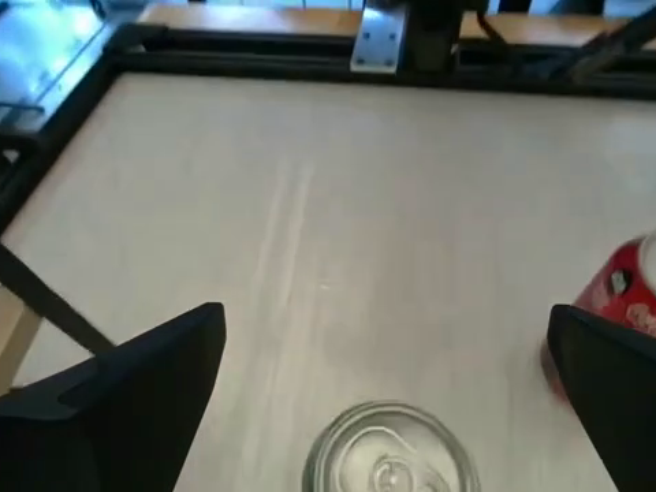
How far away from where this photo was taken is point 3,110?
1.924m

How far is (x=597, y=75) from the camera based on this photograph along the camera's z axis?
1.478ft

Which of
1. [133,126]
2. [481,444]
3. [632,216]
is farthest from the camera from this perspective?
[133,126]

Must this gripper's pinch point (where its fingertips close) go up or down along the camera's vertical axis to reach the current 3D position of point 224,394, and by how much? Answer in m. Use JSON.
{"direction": "down", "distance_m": 0.077}

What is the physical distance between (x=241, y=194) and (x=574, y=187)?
0.958 feet

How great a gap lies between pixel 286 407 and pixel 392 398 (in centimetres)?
6.8

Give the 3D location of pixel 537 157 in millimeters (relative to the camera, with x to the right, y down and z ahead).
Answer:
(193, -81, 404)

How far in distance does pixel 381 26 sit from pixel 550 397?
436mm

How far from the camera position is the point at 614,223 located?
356 millimetres

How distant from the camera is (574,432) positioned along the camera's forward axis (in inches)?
10.37

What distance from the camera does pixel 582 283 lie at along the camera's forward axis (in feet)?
1.065

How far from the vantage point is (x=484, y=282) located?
33.0 cm

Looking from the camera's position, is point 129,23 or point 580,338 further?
point 129,23

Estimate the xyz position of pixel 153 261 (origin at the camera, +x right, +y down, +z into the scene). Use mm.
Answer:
(-140, 13, 356)

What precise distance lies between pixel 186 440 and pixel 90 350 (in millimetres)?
130

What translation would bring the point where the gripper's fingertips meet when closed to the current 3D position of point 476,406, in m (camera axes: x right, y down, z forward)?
(0.082, 0.081, 0.166)

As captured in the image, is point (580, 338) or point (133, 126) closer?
point (580, 338)

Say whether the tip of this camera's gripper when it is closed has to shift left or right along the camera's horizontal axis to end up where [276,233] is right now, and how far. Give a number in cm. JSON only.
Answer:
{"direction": "left", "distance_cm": 5.4}

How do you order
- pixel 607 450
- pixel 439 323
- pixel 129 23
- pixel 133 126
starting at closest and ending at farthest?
pixel 607 450
pixel 439 323
pixel 133 126
pixel 129 23

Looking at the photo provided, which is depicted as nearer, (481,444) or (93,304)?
(481,444)

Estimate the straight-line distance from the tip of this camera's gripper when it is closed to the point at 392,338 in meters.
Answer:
0.204

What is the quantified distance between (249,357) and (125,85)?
37.3 centimetres

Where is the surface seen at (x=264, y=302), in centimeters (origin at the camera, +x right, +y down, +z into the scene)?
(-4.7, 4.2, 32.8)

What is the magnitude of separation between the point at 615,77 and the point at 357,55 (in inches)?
10.61

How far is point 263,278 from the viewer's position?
34.1 centimetres

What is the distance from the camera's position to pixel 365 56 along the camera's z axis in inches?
19.14

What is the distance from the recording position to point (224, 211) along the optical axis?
384 millimetres
